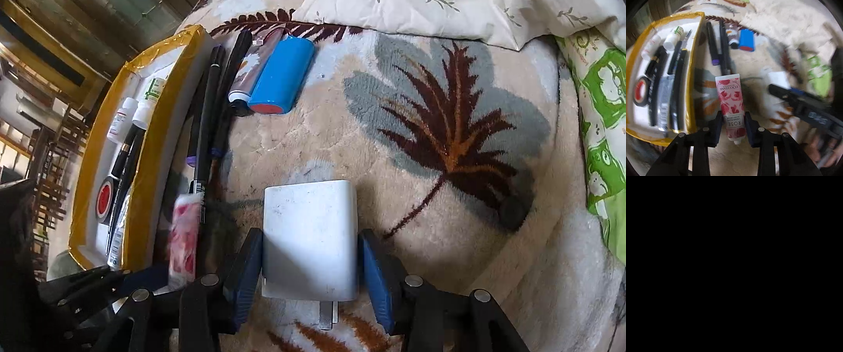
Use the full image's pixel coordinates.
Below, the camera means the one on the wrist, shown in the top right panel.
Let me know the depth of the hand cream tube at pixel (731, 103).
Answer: Approx. 4.4 in
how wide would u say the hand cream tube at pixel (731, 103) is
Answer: Approx. 1.2 in
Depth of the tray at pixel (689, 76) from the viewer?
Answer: Approx. 4.1 in
